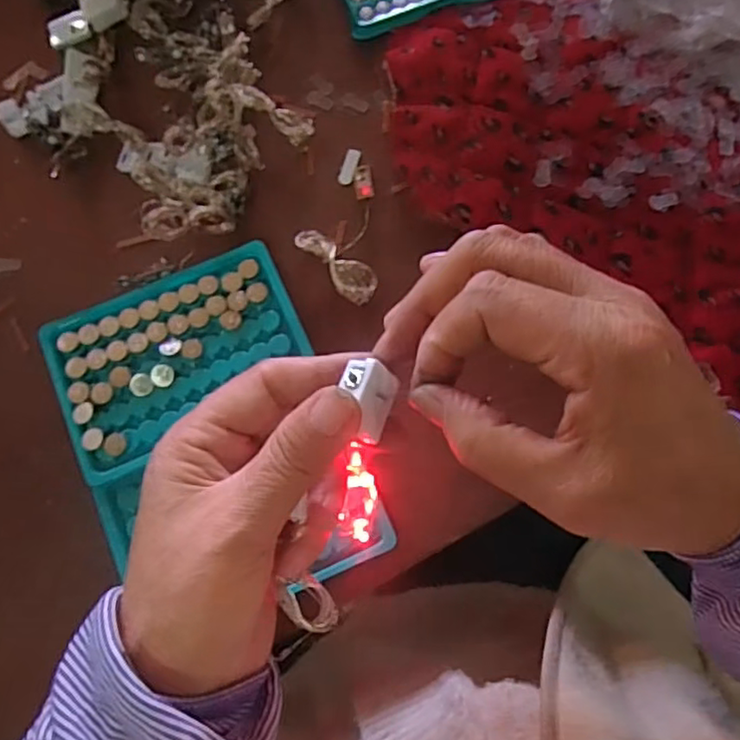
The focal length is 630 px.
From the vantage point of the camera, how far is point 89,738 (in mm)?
201

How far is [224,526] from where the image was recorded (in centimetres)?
21.0

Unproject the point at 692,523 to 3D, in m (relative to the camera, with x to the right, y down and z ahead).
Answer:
(0.105, 0.050, 0.207)

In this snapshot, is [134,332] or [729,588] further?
[134,332]

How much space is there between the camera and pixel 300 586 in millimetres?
257

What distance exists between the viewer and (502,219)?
0.365 meters

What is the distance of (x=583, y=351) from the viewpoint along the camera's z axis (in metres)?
0.184

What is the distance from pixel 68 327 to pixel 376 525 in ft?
0.651

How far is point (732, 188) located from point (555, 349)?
0.875 ft

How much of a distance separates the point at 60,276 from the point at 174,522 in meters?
0.222

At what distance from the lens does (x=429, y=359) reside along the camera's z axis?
0.217 m

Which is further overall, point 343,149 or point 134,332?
point 343,149

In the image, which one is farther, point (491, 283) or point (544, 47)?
point (544, 47)

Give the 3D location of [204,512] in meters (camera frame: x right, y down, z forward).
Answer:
(-0.057, 0.049, 0.216)

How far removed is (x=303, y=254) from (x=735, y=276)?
24.6cm

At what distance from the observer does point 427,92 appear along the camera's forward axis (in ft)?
1.279

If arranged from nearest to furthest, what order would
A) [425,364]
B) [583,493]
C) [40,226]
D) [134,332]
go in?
[583,493] < [425,364] < [134,332] < [40,226]

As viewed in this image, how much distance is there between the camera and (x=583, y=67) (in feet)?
1.308

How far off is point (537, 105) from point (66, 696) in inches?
15.18

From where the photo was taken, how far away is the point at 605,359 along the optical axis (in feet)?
0.598

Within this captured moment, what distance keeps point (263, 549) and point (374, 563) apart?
0.390 feet

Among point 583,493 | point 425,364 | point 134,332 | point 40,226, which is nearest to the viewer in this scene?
point 583,493

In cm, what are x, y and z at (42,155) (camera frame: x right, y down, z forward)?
(-20.4, -13.4, 39.3)
